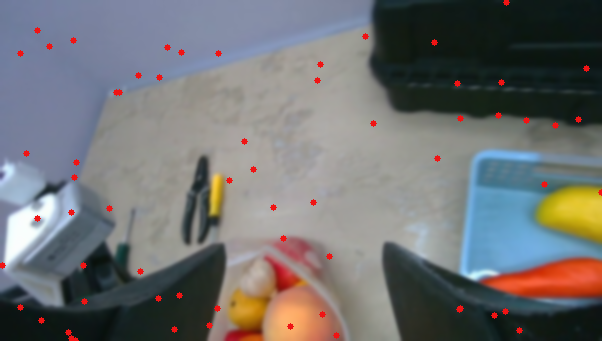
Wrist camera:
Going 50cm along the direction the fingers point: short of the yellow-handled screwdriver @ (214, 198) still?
no
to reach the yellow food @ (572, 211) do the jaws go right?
yes
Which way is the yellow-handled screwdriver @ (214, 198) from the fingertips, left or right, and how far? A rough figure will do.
left: 16cm
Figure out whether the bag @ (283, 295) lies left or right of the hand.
left
